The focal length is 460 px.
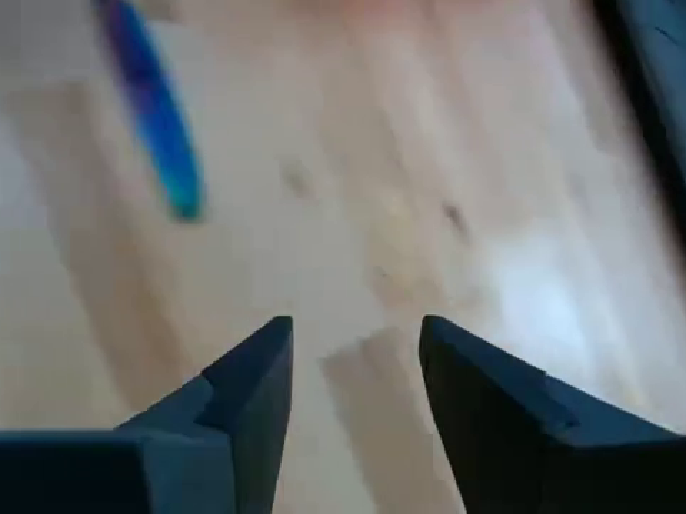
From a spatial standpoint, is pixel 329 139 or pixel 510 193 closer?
pixel 329 139

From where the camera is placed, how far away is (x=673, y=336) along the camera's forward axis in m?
0.359

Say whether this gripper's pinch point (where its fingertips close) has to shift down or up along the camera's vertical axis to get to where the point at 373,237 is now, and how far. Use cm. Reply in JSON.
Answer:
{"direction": "up", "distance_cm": 2.9}

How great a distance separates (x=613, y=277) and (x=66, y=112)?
35.0 cm

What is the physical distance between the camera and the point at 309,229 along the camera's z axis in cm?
23.3

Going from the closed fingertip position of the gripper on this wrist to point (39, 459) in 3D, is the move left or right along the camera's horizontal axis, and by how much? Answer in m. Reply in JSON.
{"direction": "left", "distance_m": 0.027}

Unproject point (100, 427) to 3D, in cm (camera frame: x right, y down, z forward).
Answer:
(-9.7, 6.9, 18.0)

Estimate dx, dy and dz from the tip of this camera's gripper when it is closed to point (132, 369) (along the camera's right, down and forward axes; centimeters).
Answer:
(-9.3, 2.8, 7.9)

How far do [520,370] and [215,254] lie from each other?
160 mm

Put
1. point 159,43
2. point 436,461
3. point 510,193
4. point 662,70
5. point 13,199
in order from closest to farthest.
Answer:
point 13,199, point 159,43, point 436,461, point 510,193, point 662,70

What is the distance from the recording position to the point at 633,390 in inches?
13.01

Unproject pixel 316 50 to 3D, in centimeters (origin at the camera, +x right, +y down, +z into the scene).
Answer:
(-1.4, -11.1, 24.7)

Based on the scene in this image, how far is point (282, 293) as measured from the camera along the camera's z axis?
0.728ft

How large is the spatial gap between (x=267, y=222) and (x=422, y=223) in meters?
0.091

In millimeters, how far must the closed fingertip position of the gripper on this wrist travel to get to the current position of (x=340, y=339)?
126

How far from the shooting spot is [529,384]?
0.072 metres

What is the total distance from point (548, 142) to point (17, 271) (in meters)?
0.317

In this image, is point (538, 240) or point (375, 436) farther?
point (538, 240)

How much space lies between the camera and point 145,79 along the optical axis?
0.671ft

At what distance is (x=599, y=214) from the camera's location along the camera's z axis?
0.338 meters

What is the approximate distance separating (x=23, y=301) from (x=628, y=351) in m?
0.365

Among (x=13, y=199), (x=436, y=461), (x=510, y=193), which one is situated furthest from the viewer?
(x=510, y=193)

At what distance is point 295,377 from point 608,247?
250 mm

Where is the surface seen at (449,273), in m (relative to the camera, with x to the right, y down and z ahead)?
(0.061, 0.009, 0.270)

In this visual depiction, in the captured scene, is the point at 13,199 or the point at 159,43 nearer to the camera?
the point at 13,199

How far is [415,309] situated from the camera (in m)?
0.256

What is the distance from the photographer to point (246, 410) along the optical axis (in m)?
0.062
